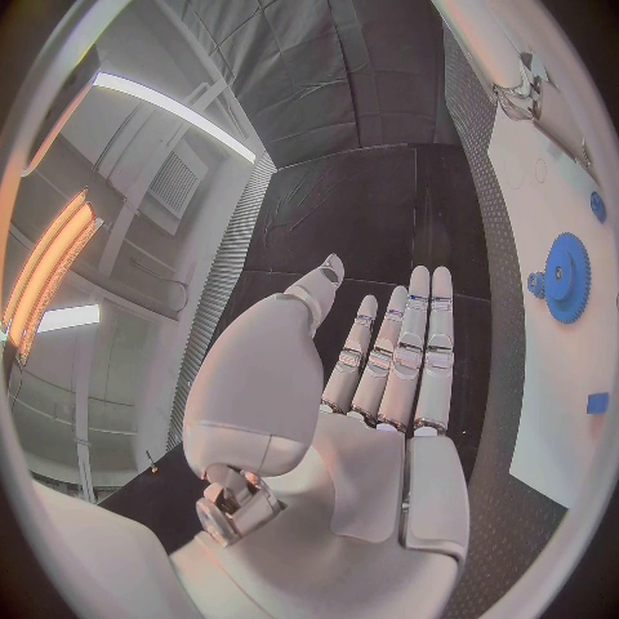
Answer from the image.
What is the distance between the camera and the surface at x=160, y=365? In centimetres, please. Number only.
121.6
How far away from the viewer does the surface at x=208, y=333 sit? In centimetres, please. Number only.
117.2
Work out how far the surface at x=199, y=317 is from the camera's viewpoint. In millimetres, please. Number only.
1305
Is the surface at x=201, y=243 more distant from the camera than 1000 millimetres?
Yep.
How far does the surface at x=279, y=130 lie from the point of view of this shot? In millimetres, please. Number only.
983
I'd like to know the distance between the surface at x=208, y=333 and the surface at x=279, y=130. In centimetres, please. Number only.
130.7
